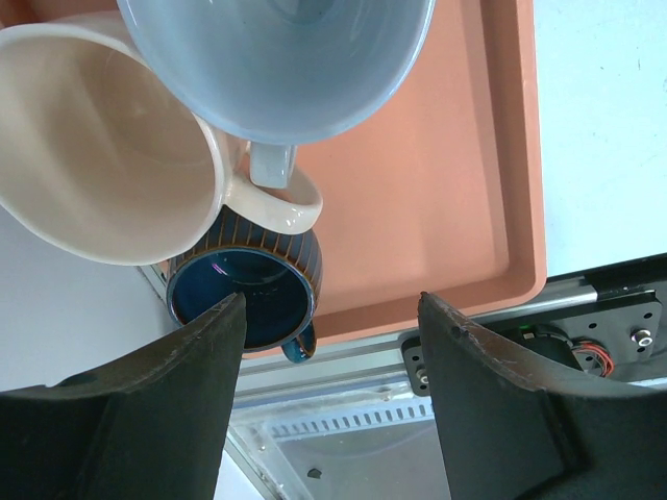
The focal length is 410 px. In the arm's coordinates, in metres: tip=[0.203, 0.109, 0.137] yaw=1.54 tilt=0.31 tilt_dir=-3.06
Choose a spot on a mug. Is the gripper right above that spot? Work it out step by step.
Mug: pixel (115, 174)
Spot straight below the gripper: (340, 182)
Offset right in the picture ≈ -0.105 m
Offset up in the picture ≈ 0.025 m
Picture right, in the arm's axes = (cos(yaw), sin(yaw)) = (cos(1.54), sin(1.54)) = (0.031, 1.000)
Picture up, in the arm's axes = (-sin(yaw), cos(yaw)) = (-1.000, 0.031)
Move = offset right × picture right + offset up × picture up = -0.105 × (0.031, 1.000) + 0.025 × (-1.000, 0.031) = (-0.028, -0.104) m
New position = tip + move = (0.203, 0.109) + (-0.028, -0.104) = (0.175, 0.005) m
Distance to move = √((-0.028)² + (-0.104)²) = 0.108 m
Lined up (within 0.02 m)? 0.108 ≥ 0.02, so no
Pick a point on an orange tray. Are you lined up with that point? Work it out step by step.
Orange tray: pixel (431, 186)
Spot straight below the gripper: (340, 182)
Offset right in the picture ≈ 0.054 m
Offset up in the picture ≈ -0.003 m
Picture right, in the arm's axes = (cos(yaw), sin(yaw)) = (cos(1.54), sin(1.54)) = (0.031, 1.000)
Picture up, in the arm's axes = (-sin(yaw), cos(yaw)) = (-1.000, 0.031)
Move = offset right × picture right + offset up × picture up = 0.054 × (0.031, 1.000) + (-0.003) × (-1.000, 0.031) = (0.005, 0.054) m
New position = tip + move = (0.203, 0.109) + (0.005, 0.054) = (0.208, 0.163) m
Distance to move = √(0.005² + 0.054²) = 0.054 m
Lined up (within 0.02 m)? 0.054 ≥ 0.02, so no
